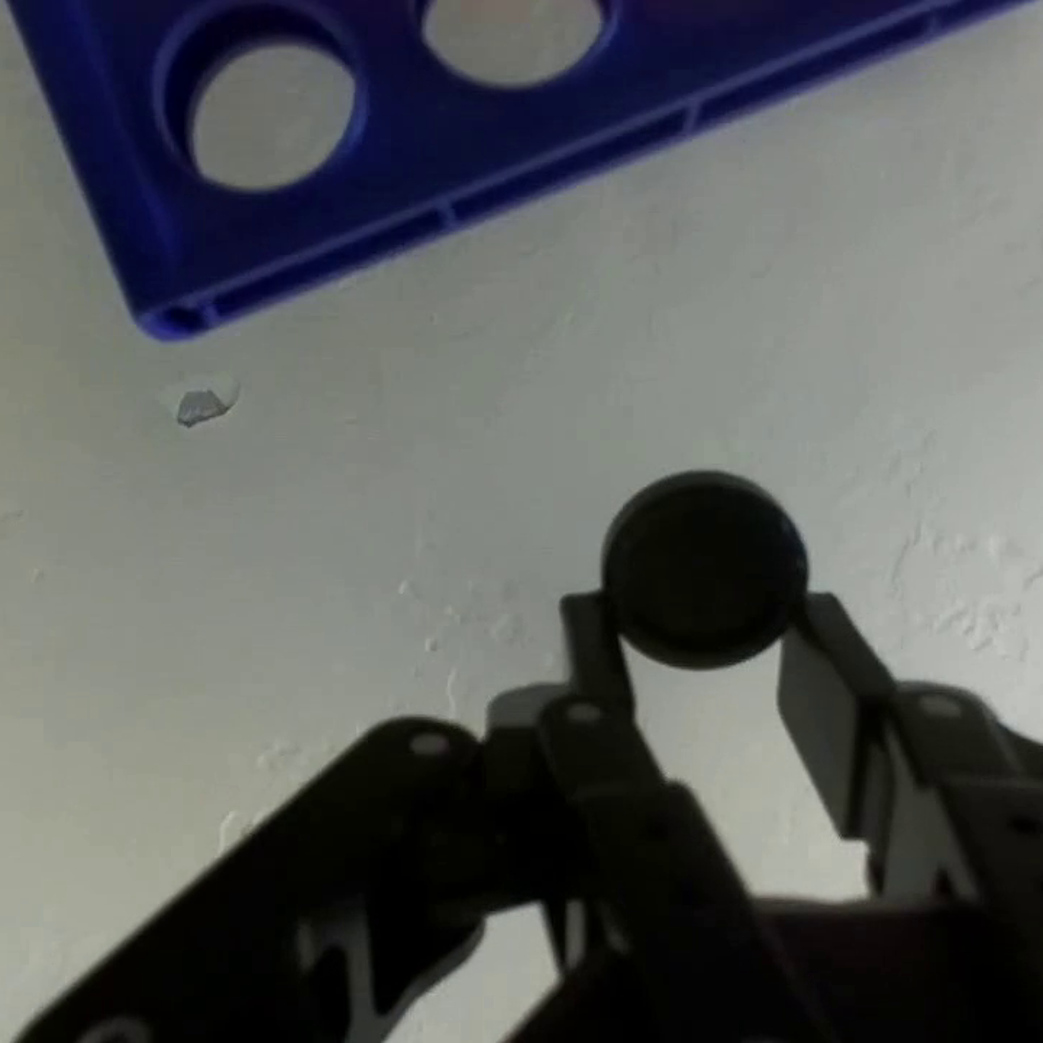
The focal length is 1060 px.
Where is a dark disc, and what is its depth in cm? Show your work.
Position in the image: (704, 558)
Edges: (601, 570), (807, 570)
Apparent size = 807 - 601 = 206 px
True size ≈ 3.2 cm
Distance = focal length · true size / apparent size = 1060 · 3.2 / 206 = 16.5 cm
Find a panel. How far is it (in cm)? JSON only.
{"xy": [406, 145], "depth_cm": 13.7}
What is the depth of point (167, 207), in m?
0.137
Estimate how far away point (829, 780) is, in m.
0.146
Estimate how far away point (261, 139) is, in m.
0.298
